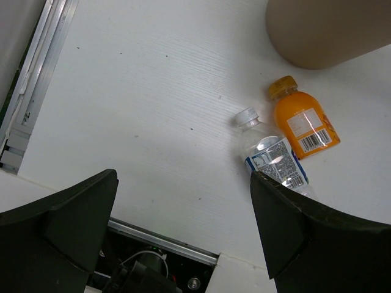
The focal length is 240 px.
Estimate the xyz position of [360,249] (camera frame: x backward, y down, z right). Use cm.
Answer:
(-5.2, 2.2, 3.7)

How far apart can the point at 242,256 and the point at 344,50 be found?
0.325 m

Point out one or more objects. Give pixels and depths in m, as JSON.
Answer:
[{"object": "labelled bottle", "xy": [275, 156], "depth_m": 0.315}, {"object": "orange bottle", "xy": [302, 122], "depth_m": 0.315}]

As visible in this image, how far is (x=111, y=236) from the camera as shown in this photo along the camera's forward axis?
14.69 inches

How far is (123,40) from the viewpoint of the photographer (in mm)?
368

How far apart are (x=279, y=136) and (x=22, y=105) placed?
1.313ft

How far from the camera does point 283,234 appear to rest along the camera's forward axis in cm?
9.5

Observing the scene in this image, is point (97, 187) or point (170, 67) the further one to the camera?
point (170, 67)

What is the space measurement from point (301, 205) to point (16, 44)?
1.578 feet

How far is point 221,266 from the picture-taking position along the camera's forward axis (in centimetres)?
38.0

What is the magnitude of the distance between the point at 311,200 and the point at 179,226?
31.2 cm

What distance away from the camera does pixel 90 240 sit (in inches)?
4.47

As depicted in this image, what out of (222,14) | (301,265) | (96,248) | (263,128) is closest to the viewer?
(301,265)

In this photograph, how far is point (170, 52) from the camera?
37.0 centimetres

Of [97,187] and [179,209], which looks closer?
[97,187]

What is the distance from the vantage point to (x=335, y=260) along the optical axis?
0.202 feet

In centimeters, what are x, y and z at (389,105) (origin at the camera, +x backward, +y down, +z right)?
(-38.0, -7.0, 31.8)

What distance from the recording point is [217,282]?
38.0 cm
